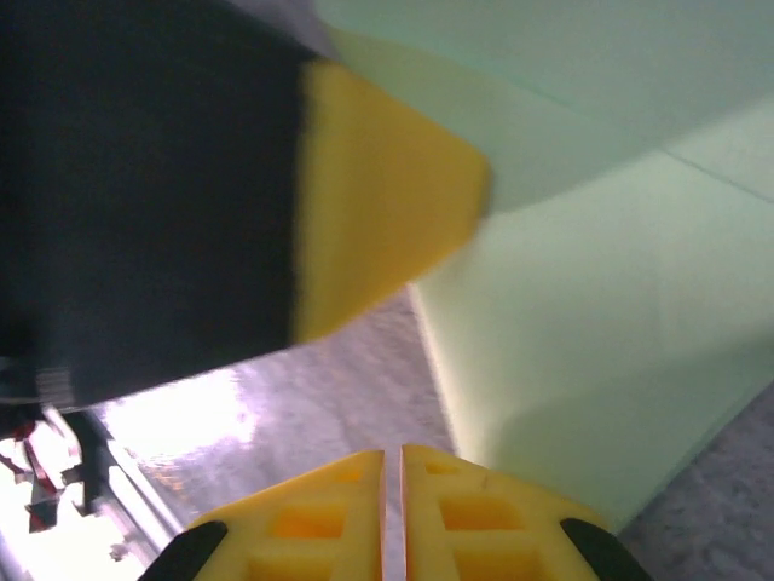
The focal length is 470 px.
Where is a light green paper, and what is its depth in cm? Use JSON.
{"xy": [600, 326], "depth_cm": 7.7}
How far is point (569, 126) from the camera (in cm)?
7.3
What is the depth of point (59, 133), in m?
0.049
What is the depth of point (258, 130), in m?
0.052
